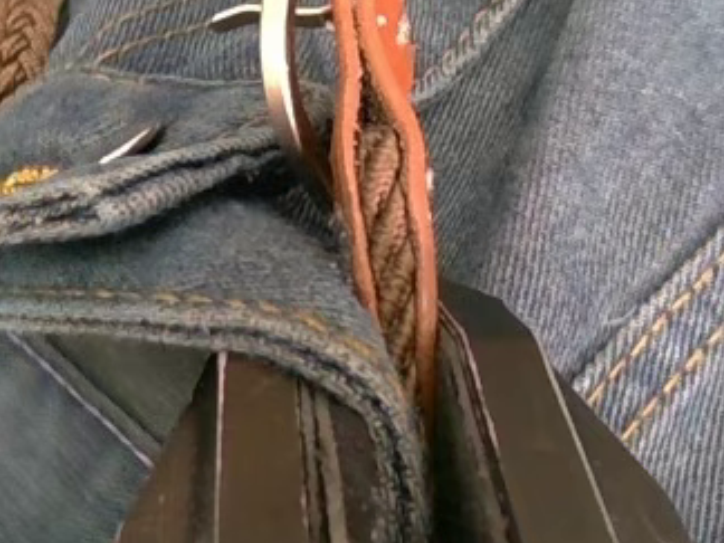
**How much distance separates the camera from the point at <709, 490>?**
95 mm, roughly.

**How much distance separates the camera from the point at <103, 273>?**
83 mm, roughly.

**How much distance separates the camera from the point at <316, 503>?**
61 mm, roughly.

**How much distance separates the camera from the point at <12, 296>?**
87 mm, roughly.

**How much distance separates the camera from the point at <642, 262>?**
105 mm, roughly.

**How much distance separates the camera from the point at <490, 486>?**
63 mm, roughly.

